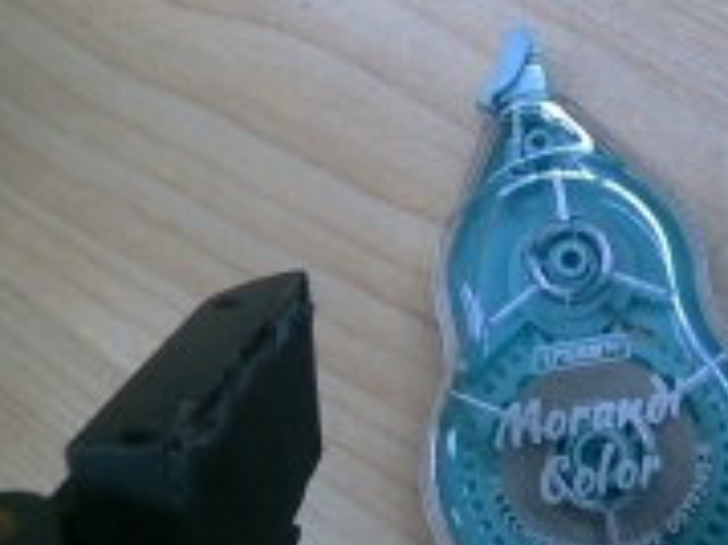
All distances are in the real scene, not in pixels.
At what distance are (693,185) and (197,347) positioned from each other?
91mm

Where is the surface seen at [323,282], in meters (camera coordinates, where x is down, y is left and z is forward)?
(0.002, 0.006, 0.150)

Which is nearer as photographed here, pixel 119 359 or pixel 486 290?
pixel 486 290

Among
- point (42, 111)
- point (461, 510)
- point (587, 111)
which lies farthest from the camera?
point (42, 111)

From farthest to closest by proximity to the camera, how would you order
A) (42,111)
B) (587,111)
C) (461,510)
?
(42,111) → (587,111) → (461,510)

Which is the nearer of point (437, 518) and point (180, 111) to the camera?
point (437, 518)

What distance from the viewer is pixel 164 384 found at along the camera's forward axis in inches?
3.09

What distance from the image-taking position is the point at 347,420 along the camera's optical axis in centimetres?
14.4

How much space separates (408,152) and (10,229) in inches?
2.73

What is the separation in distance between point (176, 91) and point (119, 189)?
20 mm

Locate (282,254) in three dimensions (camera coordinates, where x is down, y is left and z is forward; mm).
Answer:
(-3, 13, 153)

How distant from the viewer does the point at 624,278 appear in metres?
0.127

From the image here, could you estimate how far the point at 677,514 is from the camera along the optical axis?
4.62 inches

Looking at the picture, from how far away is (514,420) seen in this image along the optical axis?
0.409 ft

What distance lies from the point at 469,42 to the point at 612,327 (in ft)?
0.193

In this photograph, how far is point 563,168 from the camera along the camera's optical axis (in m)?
0.132

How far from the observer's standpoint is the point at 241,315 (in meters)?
0.091

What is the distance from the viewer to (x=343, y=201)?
153 millimetres

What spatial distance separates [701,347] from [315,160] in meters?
0.072

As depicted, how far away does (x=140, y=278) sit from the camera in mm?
157

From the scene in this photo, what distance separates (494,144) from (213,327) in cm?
6.3

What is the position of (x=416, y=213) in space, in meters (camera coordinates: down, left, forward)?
(-0.010, -0.009, 0.149)

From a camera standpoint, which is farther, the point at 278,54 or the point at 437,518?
the point at 278,54
